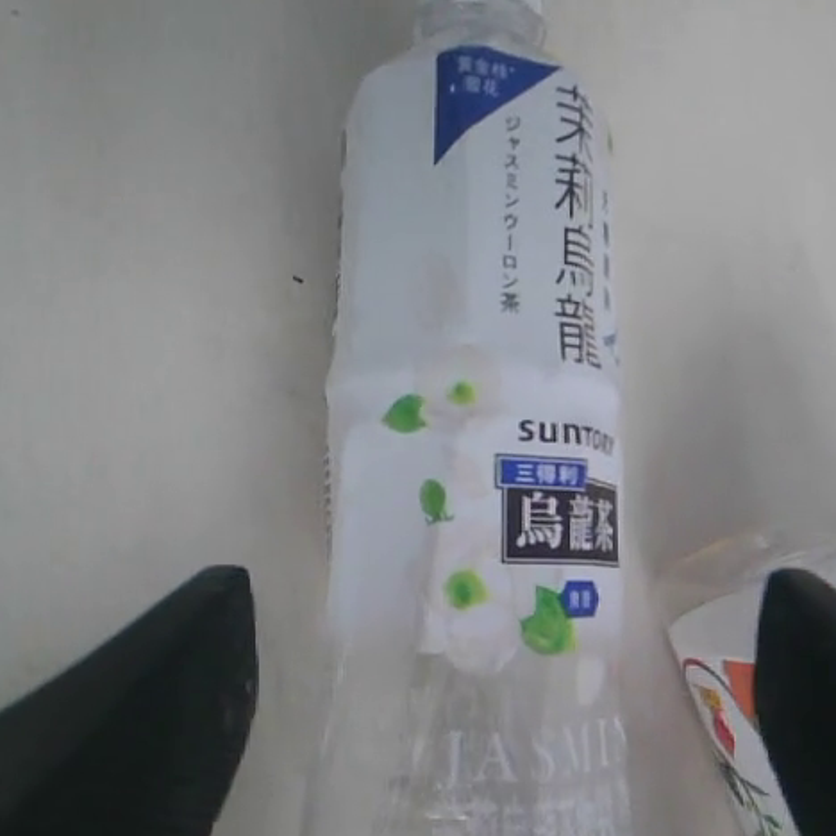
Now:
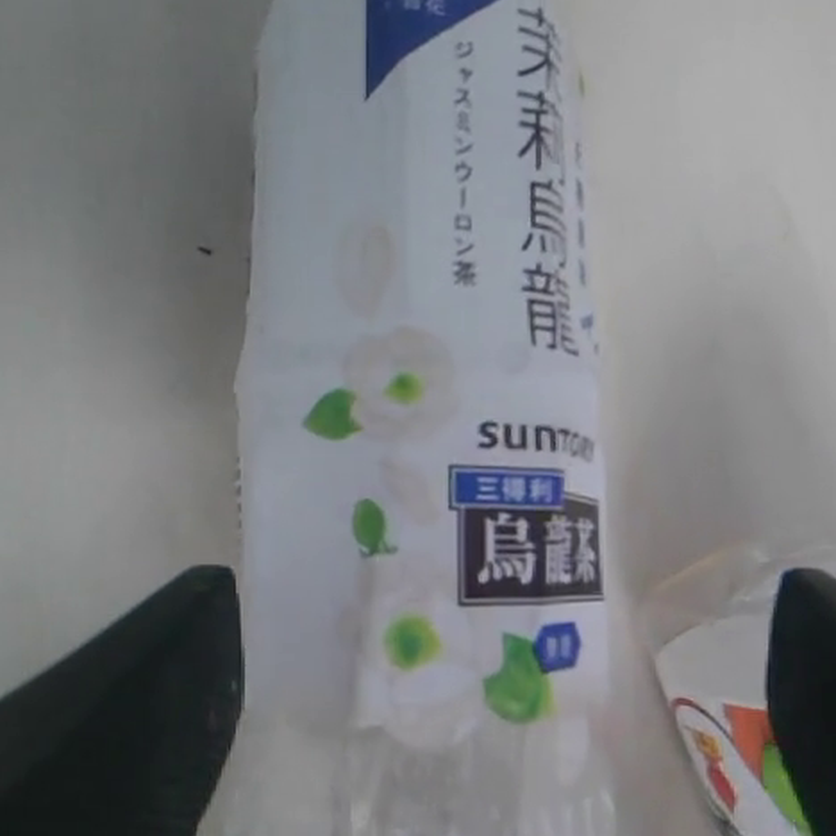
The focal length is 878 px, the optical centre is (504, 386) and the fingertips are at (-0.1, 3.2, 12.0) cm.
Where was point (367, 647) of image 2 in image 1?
[430, 592]
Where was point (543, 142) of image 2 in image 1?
[575, 195]
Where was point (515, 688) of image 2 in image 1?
[544, 628]
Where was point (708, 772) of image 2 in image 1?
[712, 723]
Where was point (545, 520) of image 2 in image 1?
[570, 499]
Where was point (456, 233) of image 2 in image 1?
[504, 270]
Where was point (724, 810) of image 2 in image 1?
[725, 755]
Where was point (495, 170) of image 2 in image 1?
[536, 219]
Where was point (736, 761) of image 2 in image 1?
[735, 712]
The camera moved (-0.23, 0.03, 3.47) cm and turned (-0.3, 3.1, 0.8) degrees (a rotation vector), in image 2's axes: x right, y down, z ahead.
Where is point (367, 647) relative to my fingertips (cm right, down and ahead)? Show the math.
In image 1: (430, 592)
Lens distortion: small
With the camera's turn undone = (430, 592) rotated by (0.3, -3.1, -0.8) degrees = (385, 590)
Shift in y = 590 - 647 = -57 px
Pixels from centre = 590 - 386 = 204 px
Depth = (focal length * move down - pixels from centre * move ahead) / shift = (878 * 0.03 - 204 * 3.47) / (-57) = (26.34 - 707.88) / (-57) = -681.54 / (-57) = 12.0 cm
Right of the camera = (x - centre x) * depth / focal length = (367 - 504) * 12.0 / 878 = -1.9 cm
Down from the camera = (y - centre y) * depth / focal length = (647 - 386) * 12.0 / 878 = 3.6 cm
Offset = (right, down, depth) - fingertips = (-1.9, 3.6, 12.0) - (-0.1, 3.2, 12.0) = (-1.8, 0.4, 0.0) cm
Between the fingers? yes
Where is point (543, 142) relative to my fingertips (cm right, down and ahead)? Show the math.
In image 1: (575, 195)
Lens distortion: small
With the camera's turn undone = (575, 195) rotated by (0.3, -3.1, -0.8) degrees = (525, 190)
Shift in y = 190 - 142 = 48 px
Pixels from centre = 190 - 386 = -196 px
Depth = (focal length * move down - pixels from centre * move ahead) / shift = (878 * 0.03 - (-196) * 3.47) / 48 = (26.34 - (-680.12)) / 48 = 706.46 / 48 = 14.7 cm
Right of the camera = (x - centre x) * depth / focal length = (543 - 504) * 14.7 / 878 = 0.7 cm
Down from the camera = (y - centre y) * depth / focal length = (142 - 386) * 14.7 / 878 = -4.1 cm
Offset = (right, down, depth) - fingertips = (0.7, -4.1, 14.7) - (-0.1, 3.2, 12.0) = (0.8, -7.3, 2.7) cm
Between the fingers? no
